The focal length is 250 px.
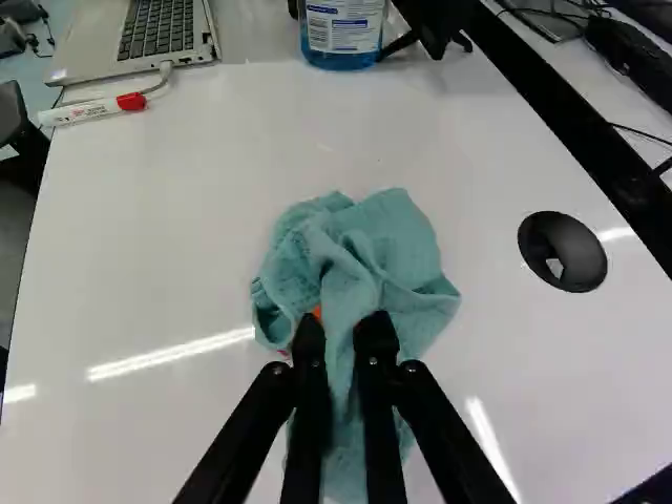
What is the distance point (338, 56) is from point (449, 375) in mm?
395

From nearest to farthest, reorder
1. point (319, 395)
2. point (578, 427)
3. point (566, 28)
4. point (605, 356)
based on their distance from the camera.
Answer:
point (319, 395) → point (578, 427) → point (605, 356) → point (566, 28)

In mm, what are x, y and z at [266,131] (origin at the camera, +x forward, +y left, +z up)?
(294, 93, 153)

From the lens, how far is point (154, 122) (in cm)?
29.1

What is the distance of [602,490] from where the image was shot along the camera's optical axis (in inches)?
6.54

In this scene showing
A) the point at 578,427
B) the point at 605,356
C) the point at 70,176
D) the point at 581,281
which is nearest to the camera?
the point at 578,427

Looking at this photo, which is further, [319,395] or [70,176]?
[70,176]

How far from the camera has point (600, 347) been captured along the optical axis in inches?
8.24

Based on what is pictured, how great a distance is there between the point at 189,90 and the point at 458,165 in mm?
347

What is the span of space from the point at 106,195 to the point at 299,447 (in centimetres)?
30.3

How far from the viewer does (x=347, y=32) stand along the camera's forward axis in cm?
30.5

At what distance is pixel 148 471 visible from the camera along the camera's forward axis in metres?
0.161

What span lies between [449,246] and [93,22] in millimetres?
604

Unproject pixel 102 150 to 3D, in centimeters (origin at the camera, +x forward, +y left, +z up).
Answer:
(26.9, 26.7, 12.3)

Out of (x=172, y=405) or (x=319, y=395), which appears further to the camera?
(x=172, y=405)

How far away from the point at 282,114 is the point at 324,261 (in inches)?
9.64

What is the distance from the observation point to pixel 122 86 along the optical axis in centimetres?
30.9

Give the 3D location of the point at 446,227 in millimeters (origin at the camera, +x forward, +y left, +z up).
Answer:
(253, -102, 35)

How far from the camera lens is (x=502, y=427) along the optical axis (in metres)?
0.182

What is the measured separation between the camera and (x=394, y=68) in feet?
1.168

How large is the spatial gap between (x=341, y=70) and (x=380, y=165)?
0.574 ft

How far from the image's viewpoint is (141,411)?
175mm

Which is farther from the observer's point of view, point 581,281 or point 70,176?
point 70,176
